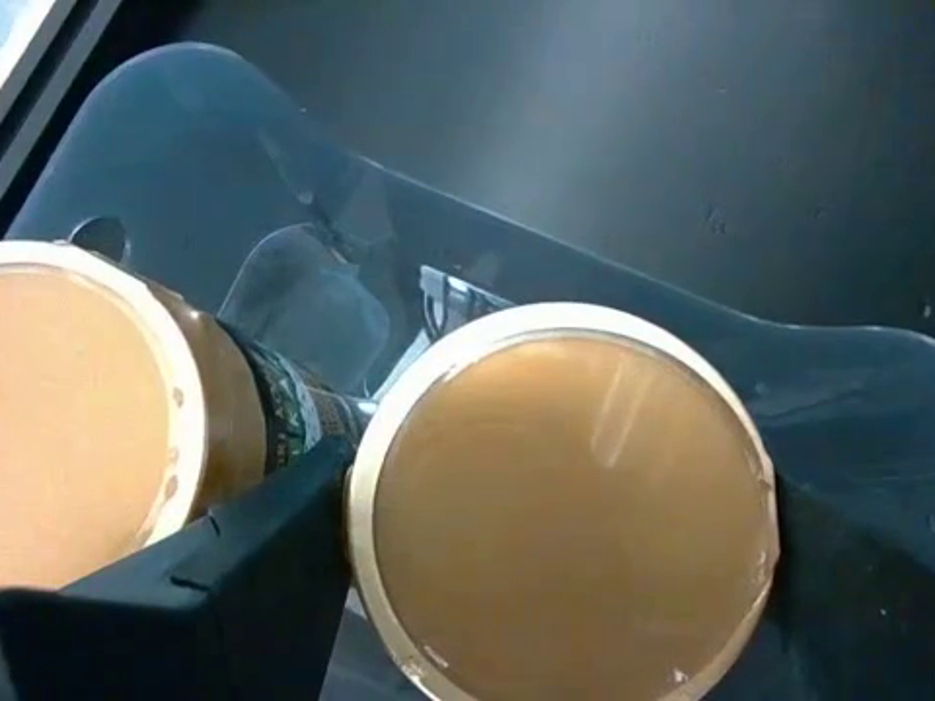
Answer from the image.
Estimate how far from the lens the lid at column 561, row 497 is. Answer in a sentence. -> Judging by eye, the lid at column 561, row 497 is 3.5 in from the camera.
